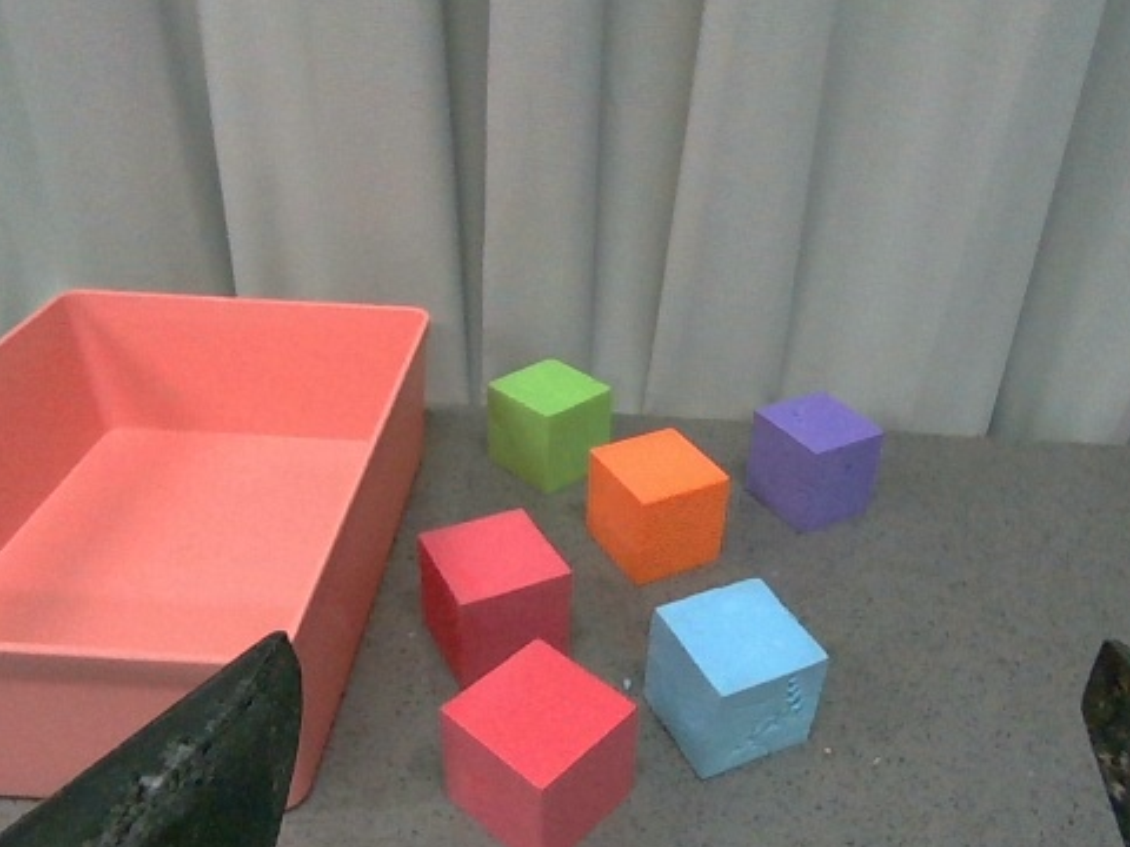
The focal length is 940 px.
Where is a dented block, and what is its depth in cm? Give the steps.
Position in the image: (733, 685)
Edge pixels: (705, 592), (765, 753)
Size in pixels = sqrt((765 - 705)^2 + (753 - 592)^2) = 172 px
Actual size: about 8.0 cm
Distance from the camera = focal length * actual size / size in pixels = 940 * 8.0 / 172 = 43.7 cm
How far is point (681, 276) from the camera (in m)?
0.655
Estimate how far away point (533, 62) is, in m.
0.582
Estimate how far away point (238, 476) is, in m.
0.626
